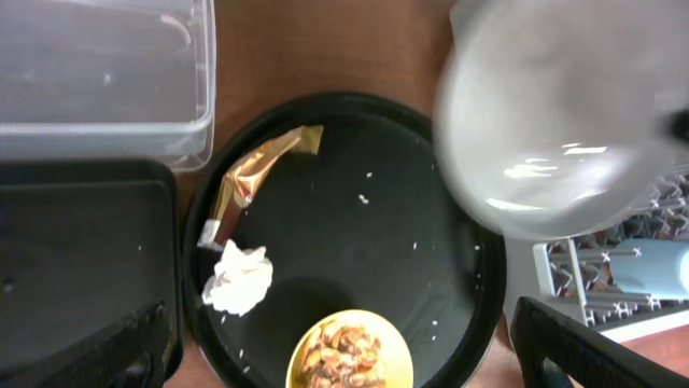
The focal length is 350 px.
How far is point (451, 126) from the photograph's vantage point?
0.232 meters

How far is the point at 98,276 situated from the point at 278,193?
17.8 centimetres

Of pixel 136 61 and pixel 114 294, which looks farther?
pixel 136 61

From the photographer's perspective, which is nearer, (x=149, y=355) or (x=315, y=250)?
(x=149, y=355)

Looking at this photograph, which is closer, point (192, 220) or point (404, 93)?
point (192, 220)

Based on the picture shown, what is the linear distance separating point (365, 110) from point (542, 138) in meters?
0.218

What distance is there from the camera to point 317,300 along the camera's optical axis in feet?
1.192

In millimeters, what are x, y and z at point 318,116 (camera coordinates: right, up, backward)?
(-31, 91, -406)

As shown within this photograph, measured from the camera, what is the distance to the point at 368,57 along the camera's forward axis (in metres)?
0.456

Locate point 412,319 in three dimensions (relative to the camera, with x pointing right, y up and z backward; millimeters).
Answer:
(76, -139, -392)

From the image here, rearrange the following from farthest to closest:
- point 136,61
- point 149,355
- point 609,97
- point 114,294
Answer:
point 136,61, point 114,294, point 609,97, point 149,355

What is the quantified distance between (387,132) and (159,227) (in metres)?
0.272

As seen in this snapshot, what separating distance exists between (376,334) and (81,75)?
381mm

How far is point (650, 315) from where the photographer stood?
471 mm

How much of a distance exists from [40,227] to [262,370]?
234 mm

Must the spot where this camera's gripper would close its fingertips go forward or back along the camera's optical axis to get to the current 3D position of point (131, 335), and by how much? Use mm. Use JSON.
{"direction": "back", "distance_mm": 18}

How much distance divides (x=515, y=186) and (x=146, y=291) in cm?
32.5

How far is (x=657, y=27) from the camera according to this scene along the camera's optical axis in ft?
0.777

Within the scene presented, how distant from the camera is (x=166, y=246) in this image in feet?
1.079

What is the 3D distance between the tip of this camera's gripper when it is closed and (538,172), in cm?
22.3

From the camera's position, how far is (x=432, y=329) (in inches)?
15.63

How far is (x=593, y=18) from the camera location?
228 millimetres

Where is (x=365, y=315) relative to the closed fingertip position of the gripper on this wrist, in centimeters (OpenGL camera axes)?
(2.0, -8.0, -23.6)

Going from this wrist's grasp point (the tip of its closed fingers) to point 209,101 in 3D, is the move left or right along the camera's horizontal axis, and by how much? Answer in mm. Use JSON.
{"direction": "left", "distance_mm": 104}

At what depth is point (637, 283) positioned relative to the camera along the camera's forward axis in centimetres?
42.3

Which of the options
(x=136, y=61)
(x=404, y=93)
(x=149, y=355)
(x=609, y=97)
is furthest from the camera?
(x=404, y=93)

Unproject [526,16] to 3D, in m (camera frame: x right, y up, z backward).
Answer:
(0.112, 0.110, -0.212)
